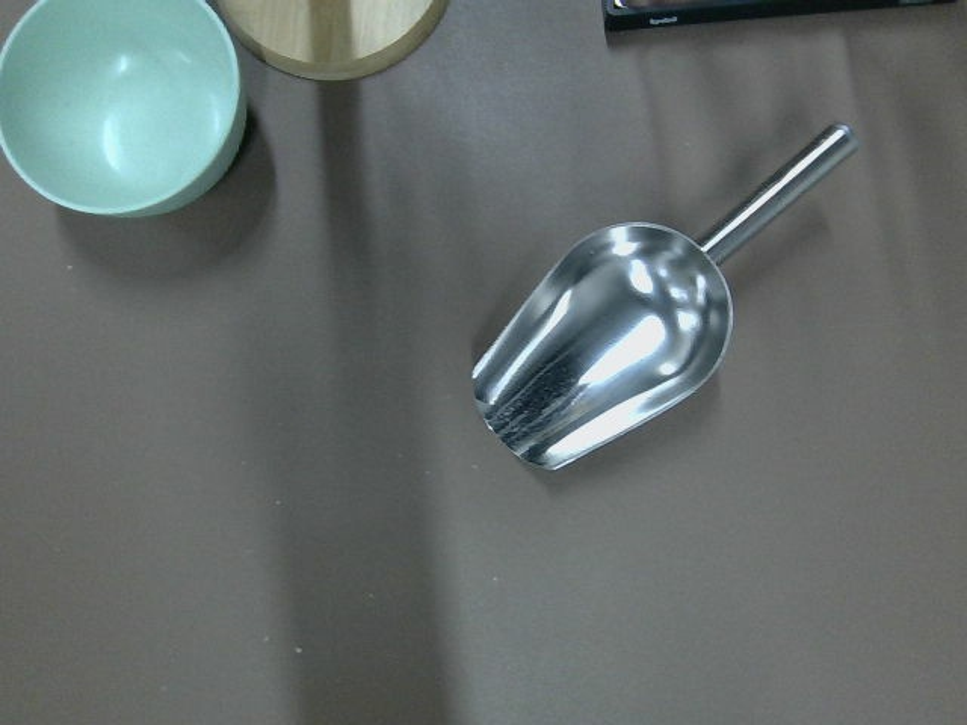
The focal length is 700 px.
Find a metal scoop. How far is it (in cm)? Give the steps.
Pixel: (620, 336)
Edges: (508, 445), (817, 136)
Apparent size = √((817 − 508)² + (445 − 136)²) = 437 px
Actual size ≈ 22.6 cm
Depth = focal length × actual size ÷ apparent size = 700 × 22.6 ÷ 437 = 36.2 cm
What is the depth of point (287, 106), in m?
0.42
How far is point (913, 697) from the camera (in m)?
0.37
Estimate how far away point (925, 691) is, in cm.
37.3
